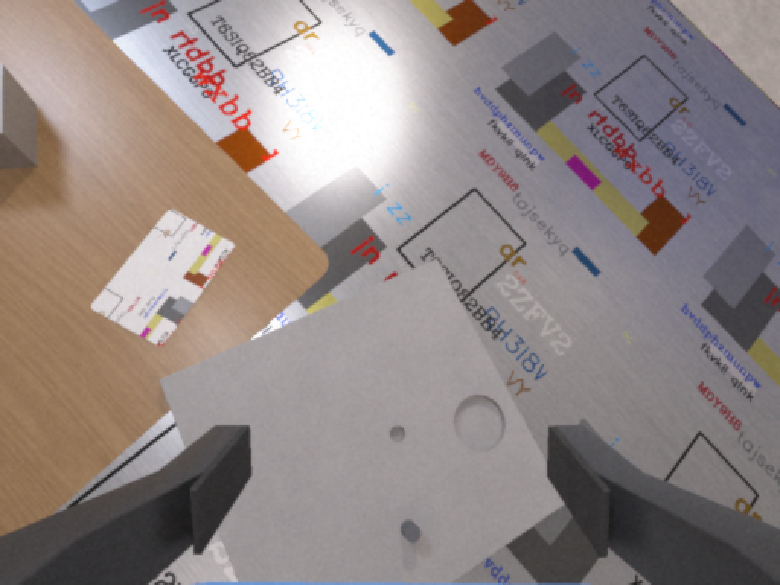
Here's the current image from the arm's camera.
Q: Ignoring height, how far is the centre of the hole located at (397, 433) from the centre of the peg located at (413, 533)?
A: ~5.8 centimeters
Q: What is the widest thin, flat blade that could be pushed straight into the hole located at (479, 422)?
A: ~3.9 centimeters
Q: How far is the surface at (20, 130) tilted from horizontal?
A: ~90 degrees
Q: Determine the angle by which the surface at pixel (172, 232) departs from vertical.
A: ~90 degrees
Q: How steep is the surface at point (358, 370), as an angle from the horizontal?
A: ~0 degrees
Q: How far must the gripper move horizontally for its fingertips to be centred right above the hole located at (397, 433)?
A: ~4.0 centimeters
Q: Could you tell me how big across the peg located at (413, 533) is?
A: ~1.0 centimeters
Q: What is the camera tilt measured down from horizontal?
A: ~70 degrees
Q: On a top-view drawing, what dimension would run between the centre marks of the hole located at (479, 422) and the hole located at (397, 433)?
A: ~5.9 centimeters
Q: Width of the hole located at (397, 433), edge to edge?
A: ~1.1 centimeters
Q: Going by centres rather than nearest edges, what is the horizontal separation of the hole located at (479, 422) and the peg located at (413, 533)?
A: ~8.3 centimeters
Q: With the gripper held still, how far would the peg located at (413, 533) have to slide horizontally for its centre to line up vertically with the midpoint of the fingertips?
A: ~7.5 centimeters
